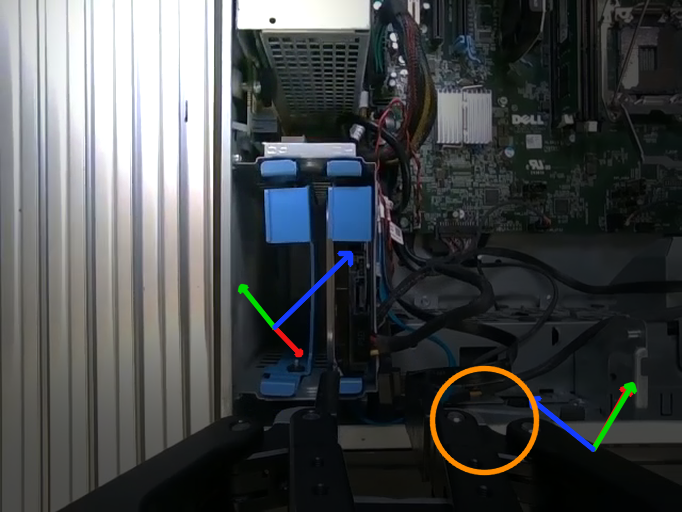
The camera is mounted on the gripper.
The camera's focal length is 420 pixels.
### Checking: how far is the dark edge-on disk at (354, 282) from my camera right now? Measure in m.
0.207 m

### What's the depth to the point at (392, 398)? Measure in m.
0.174 m

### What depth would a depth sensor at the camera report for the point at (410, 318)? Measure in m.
0.250 m

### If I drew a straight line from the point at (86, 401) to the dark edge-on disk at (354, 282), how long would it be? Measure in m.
0.279 m

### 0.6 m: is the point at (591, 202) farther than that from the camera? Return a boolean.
False

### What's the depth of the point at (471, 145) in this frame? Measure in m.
0.340 m

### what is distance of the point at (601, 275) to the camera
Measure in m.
0.353 m

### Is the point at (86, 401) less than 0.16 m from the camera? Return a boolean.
False

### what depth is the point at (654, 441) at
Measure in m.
0.192 m

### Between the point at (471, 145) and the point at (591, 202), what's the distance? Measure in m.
0.111 m

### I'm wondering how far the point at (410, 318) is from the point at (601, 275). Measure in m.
0.207 m

